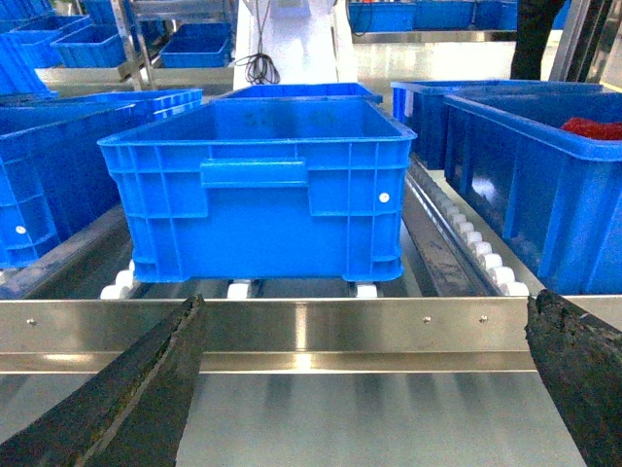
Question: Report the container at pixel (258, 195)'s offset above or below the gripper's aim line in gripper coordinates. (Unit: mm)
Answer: Down: 85 mm.

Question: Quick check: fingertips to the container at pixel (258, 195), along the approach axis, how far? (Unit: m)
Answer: 0.29 m.

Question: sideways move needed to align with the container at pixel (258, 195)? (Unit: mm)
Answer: Left: 73 mm.

